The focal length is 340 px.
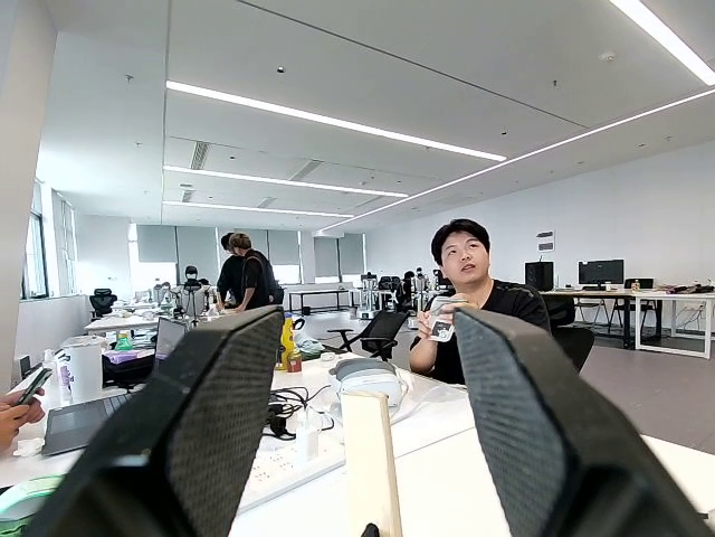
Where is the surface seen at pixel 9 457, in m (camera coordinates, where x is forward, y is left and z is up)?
(0.659, 0.712, -0.327)

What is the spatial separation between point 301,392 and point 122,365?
632 millimetres

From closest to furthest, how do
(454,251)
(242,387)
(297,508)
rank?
(242,387), (297,508), (454,251)

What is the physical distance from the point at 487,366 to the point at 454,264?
1015 millimetres

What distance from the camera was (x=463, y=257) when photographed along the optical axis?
1.034 meters

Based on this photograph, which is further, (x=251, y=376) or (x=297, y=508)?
(x=297, y=508)

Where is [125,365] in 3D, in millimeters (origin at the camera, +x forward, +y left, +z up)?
(1119, 789, -236)

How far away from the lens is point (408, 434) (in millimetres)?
684

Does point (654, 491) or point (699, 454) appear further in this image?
point (699, 454)

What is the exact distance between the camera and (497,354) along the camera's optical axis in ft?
0.234

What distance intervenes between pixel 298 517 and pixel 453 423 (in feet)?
1.260

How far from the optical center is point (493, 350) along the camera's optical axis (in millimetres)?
74

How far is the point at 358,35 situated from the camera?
2305mm

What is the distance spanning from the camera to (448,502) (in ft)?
1.569

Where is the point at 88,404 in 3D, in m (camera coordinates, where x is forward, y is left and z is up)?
(0.934, 0.763, -0.305)

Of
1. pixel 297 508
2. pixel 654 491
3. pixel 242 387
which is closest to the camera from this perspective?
pixel 654 491

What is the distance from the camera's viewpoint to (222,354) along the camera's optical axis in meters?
0.067

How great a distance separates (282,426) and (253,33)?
2.602 meters

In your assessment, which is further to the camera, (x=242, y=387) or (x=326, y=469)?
(x=326, y=469)

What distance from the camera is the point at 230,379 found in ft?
0.228

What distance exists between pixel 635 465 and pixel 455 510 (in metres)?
0.505

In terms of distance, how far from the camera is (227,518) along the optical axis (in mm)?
69

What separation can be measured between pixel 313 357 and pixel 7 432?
0.874 metres
